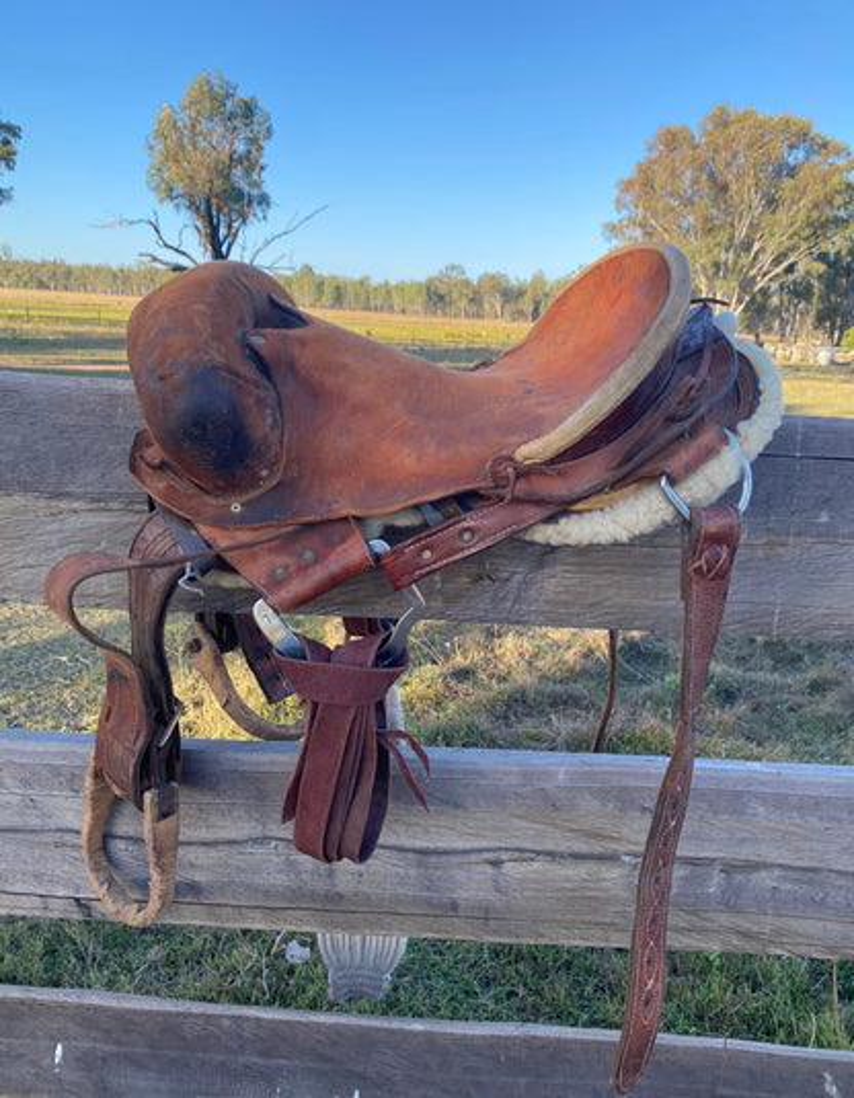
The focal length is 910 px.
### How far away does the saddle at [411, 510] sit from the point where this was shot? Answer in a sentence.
Measured from the camera, the saddle at [411, 510] is 83.7 cm away.

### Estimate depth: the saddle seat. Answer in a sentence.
Seen from the camera, the saddle seat lies at a depth of 84.4 cm.

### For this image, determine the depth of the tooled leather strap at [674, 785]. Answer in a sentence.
The distance between the camera and the tooled leather strap at [674, 785] comes out to 83.3 cm.

